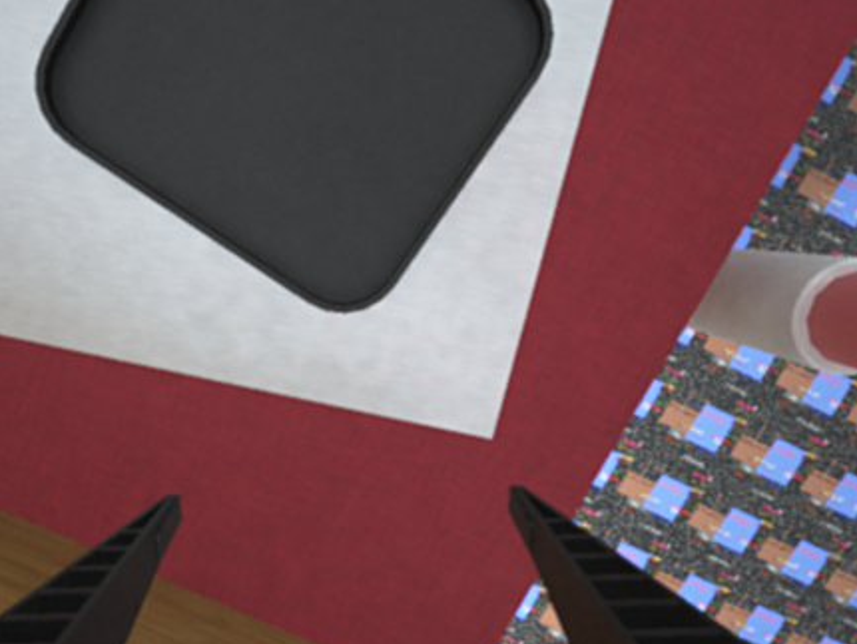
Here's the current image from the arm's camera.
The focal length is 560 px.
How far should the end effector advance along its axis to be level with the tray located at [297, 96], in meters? Close to 0.280 meters.
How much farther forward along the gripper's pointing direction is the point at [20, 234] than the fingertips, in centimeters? The point at [20, 234] is 28.0 centimeters ahead.
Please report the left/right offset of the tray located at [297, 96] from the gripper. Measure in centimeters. 3.7 centimeters left or so.
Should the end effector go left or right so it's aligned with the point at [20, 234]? Going by the photo, left.
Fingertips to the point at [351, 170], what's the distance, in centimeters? Around 29.9 centimeters to the point at [351, 170].
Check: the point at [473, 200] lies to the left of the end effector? Nope.
